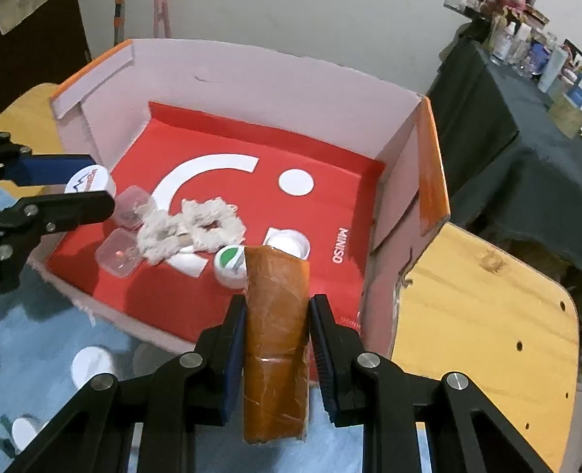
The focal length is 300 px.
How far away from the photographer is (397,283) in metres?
0.175

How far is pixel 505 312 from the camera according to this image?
0.230m

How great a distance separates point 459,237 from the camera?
0.880 ft

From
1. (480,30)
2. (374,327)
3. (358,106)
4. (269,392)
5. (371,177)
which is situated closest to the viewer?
(269,392)

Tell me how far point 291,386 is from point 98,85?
0.261 metres

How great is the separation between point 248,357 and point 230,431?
0.339 ft

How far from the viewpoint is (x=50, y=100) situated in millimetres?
145

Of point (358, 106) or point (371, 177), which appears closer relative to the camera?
point (358, 106)

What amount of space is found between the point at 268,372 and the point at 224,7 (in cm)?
120.7

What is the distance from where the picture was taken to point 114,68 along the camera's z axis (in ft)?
0.649

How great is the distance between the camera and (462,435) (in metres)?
0.046

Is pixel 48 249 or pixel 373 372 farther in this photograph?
pixel 48 249

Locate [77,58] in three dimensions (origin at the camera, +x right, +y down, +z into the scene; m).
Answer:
(-1.193, -1.005, 1.127)

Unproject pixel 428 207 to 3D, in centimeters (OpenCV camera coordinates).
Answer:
(7.3, -1.5, 14.6)

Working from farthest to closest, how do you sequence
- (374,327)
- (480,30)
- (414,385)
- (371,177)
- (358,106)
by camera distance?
1. (480,30)
2. (371,177)
3. (358,106)
4. (374,327)
5. (414,385)

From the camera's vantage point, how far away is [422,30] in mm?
720

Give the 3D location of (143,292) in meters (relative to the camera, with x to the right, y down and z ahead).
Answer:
(-0.103, 0.040, 0.188)

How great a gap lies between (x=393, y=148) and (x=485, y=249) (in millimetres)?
150

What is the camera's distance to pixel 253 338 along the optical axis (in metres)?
0.099

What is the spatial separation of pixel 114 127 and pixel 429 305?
32.6 centimetres

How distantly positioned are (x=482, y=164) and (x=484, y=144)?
2.08 inches

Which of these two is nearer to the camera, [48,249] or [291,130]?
[48,249]

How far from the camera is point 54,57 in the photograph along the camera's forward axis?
983 mm
